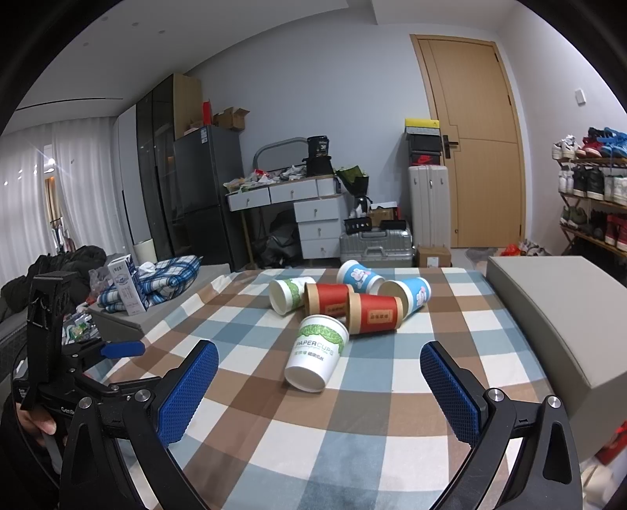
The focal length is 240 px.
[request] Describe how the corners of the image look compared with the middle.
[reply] The top corners are black, with a curved edge
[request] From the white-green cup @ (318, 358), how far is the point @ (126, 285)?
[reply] 0.437 m.
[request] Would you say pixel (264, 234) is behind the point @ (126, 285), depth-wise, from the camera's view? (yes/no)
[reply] Yes.
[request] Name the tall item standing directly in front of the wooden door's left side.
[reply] A silver suitcase
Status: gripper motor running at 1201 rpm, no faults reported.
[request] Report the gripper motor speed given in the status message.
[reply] The gripper motor is running at 1201 rpm.
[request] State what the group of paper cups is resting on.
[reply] The paper cups are on a table covered with a checked cloth.
